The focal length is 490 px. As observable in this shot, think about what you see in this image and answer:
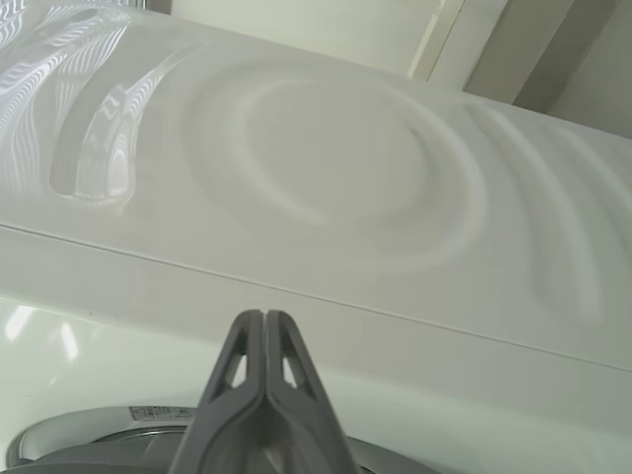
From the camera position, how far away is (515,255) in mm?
365

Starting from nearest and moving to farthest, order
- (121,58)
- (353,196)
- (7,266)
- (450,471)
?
(7,266)
(450,471)
(353,196)
(121,58)

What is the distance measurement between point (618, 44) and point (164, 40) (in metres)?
0.719

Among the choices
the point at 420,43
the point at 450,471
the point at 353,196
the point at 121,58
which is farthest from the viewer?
the point at 420,43

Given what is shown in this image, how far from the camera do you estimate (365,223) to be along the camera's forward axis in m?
0.344

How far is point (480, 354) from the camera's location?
0.291 metres

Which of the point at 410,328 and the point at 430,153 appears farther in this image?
the point at 430,153

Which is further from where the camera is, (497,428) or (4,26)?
(4,26)

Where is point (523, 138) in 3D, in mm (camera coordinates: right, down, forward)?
(197, -94, 496)

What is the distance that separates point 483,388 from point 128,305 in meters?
0.197

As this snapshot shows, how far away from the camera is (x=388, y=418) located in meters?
0.273

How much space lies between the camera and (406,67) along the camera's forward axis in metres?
0.997

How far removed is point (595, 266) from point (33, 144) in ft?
1.340

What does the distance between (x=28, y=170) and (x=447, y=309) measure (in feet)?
0.913

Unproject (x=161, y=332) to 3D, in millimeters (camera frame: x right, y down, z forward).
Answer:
(-80, 50, 244)

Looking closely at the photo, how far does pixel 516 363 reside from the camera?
0.965 ft

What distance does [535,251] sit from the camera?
37.4cm

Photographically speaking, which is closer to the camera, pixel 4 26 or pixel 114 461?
pixel 114 461

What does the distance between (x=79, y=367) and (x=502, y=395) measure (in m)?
0.238

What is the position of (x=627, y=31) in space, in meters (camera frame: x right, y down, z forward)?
(0.473, -0.313, 0.801)

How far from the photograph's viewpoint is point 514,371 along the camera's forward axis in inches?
11.42

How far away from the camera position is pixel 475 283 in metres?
0.332

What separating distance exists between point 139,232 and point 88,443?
0.166 metres
